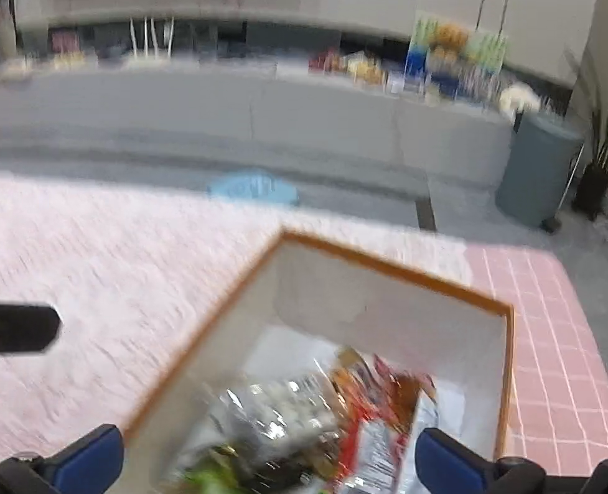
Can you tell how far the spot at 373,420 is from the camera? Measure in inches. Digits only. -> 13.6
How far does the camera sit from the spot at 206,230? Measure in inches. Digits only. -> 23.3
Camera-wise, the spot at 131,262 or the spot at 368,377, which is closer? -> spot at 368,377
How do the spot at 142,58 and the spot at 119,403 compare, which is closer to the camera? -> spot at 119,403
If I'm looking through this camera, how far away is the spot at 47,85? Measure in inches. Digits only. -> 66.7
So how far is the spot at 131,262 from the spot at 368,377? Measure in inches. Digits only. -> 12.0
Tell me how far it is between the spot at 47,85 and the spot at 373,420. Measure in inches. Digits only. -> 76.8
